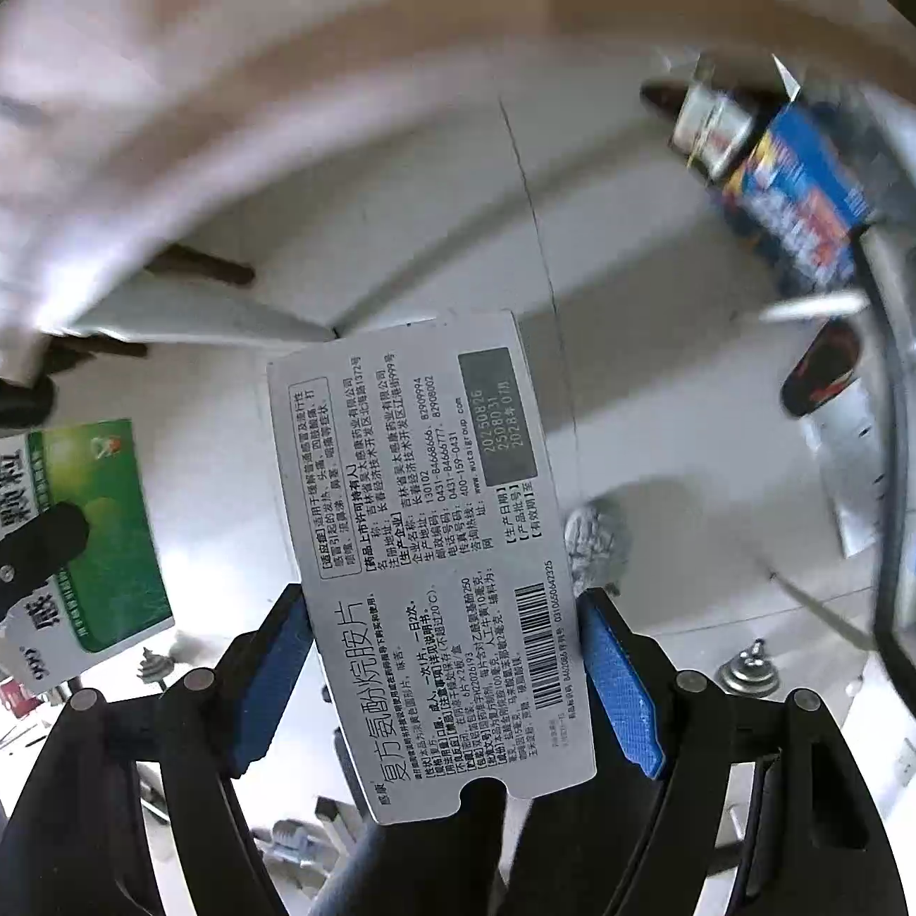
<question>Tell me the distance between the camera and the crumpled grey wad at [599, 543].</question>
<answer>65.9 cm</answer>
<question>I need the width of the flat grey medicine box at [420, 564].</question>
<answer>7.4 cm</answer>
